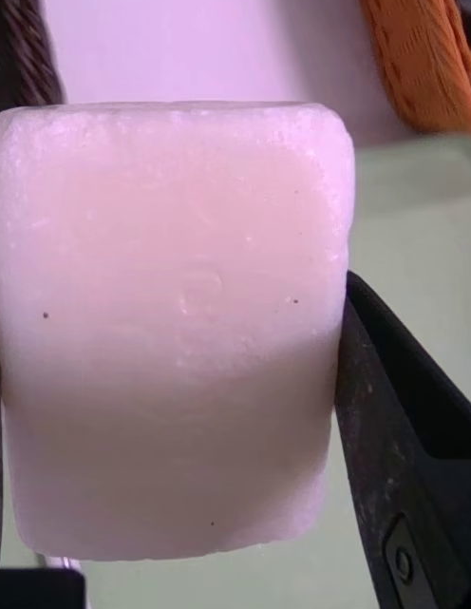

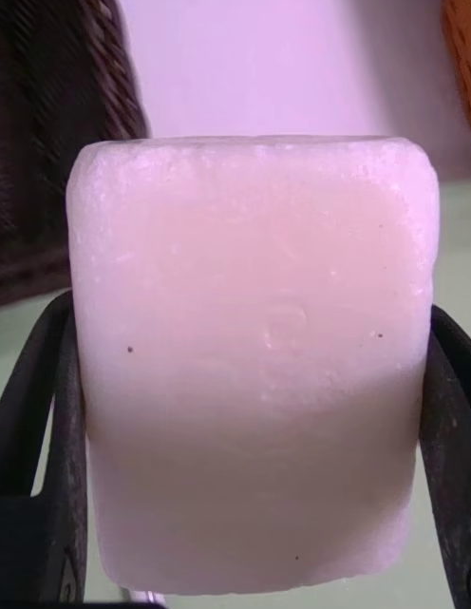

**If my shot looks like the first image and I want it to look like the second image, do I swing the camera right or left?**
left

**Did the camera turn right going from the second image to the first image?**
yes

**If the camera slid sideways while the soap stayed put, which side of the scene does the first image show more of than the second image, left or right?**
right

